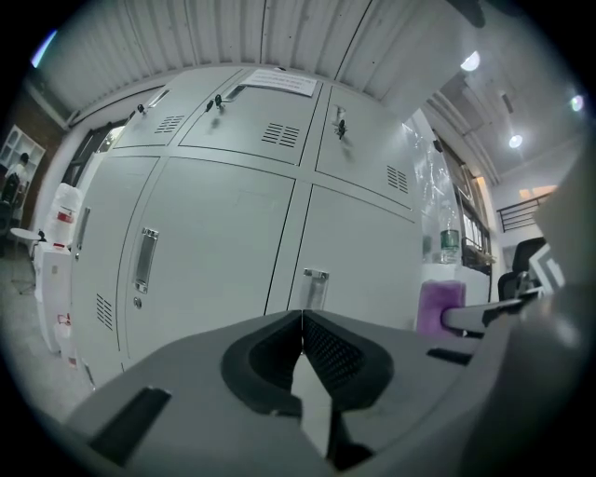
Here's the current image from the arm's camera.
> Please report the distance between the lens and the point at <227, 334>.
Approximately 6.3 cm.
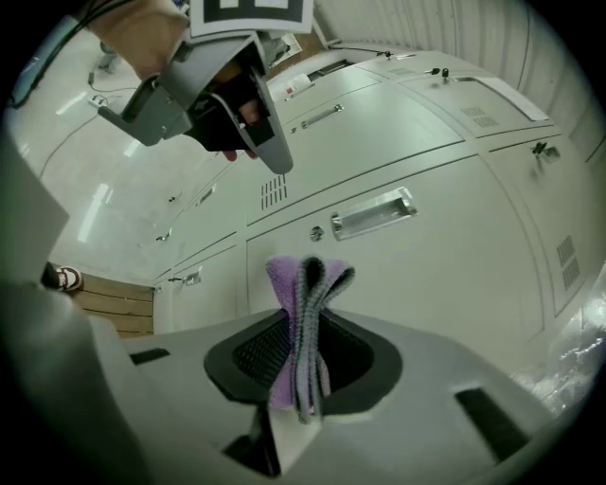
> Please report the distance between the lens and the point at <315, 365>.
Approximately 7.9 cm.
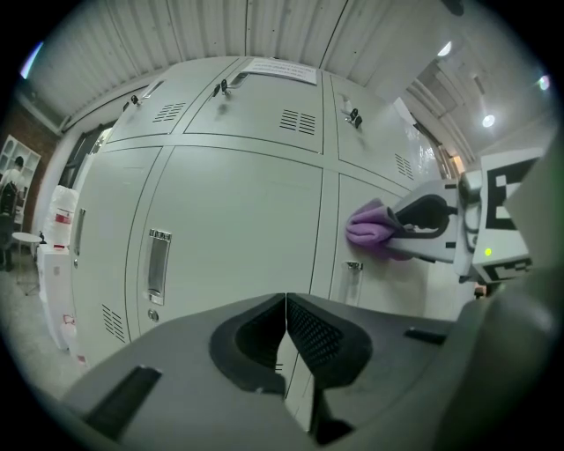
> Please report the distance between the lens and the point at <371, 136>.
Approximately 25.1 cm.
